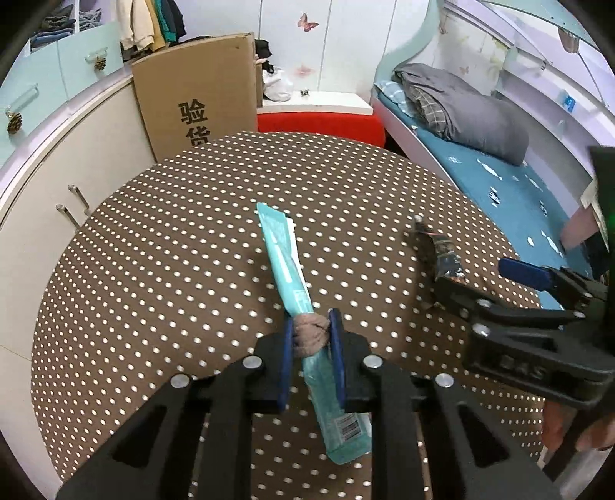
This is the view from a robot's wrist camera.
What's the distance from my viewpoint to the surface at column 208, row 175 in cm?
23.2
I'm wondering how far the surface at column 232, row 151 is from the surface at column 208, row 175. (Unit: cm)
5.0
What depth does the camera see the surface at column 482, row 119 at in cm?
86.6
Tell me if the surface at column 431, row 311 is nearer to the camera than 7.7 centimeters. Yes or no?
no
